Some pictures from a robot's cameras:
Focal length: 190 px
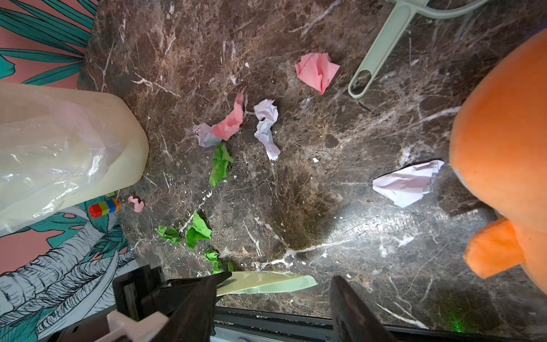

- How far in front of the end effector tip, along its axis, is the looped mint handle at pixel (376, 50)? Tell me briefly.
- The looped mint handle at pixel (376, 50): 0.158 m.
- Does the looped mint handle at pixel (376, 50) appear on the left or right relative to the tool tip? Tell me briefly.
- Easy: right.
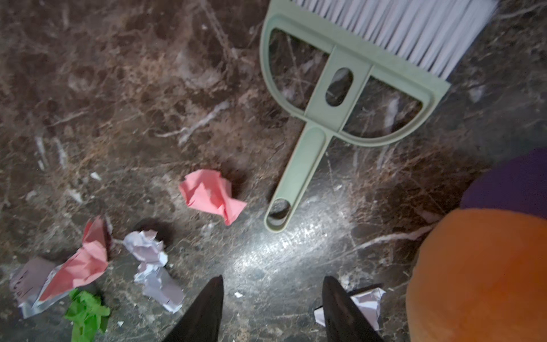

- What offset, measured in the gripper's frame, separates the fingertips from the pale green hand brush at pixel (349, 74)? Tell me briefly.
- Move the gripper 0.050 m right, 0.087 m up and 0.070 m forward.
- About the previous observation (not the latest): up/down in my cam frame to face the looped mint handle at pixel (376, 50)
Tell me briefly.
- The answer is up.
